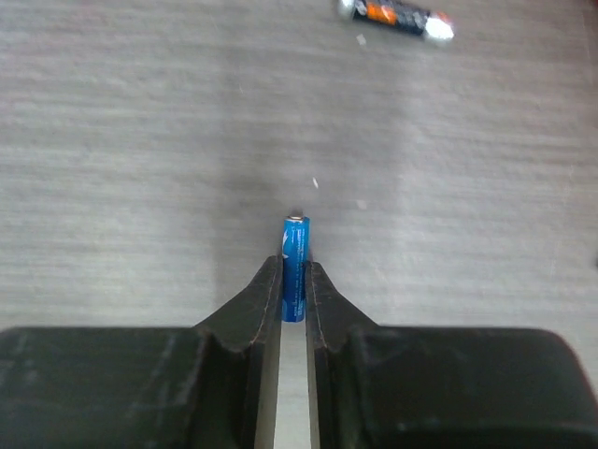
If I'm looking through this camera, how far away is pixel (125,180) (cm)? No need to be exact. Tell me briefly.
Answer: Roughly 15 centimeters from the viewpoint.
If I'm looking through this camera, how far away is pixel (169,301) (cm)? No need to be exact. Tell me briefly.
Answer: Roughly 16 centimeters from the viewpoint.
If I'm looking through this camera, how far away is pixel (209,105) (cm)? No need to be exact. Tell me briefly.
Answer: Roughly 14 centimeters from the viewpoint.
If I'm looking through this camera, how far away is pixel (179,155) (cm)? No need to be exact. Tell me briefly.
Answer: Roughly 14 centimeters from the viewpoint.
If I'm looking through this camera, how far away is pixel (527,75) (cm)? No need to be exact. Tell me briefly.
Answer: Roughly 14 centimeters from the viewpoint.
If I'm looking through this camera, how far away is pixel (226,173) (cm)? No need to be exact. Tell me briefly.
Answer: Roughly 15 centimeters from the viewpoint.
